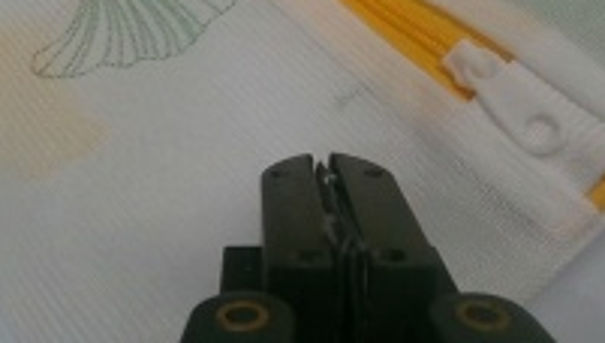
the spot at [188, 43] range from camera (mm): 143
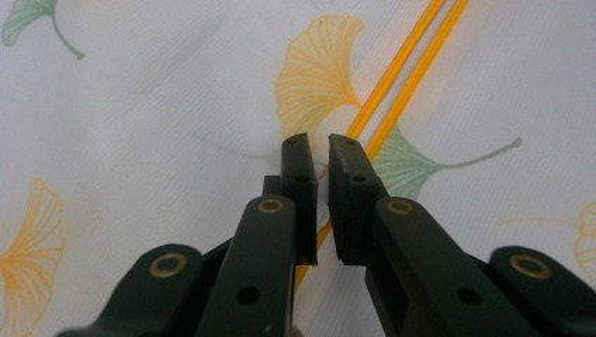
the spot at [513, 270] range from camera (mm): 57
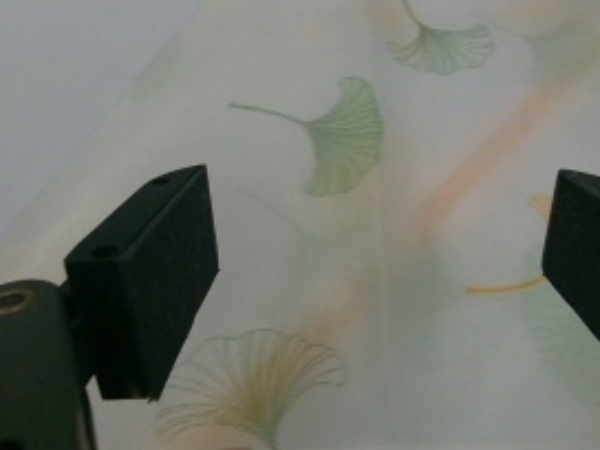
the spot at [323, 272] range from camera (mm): 171
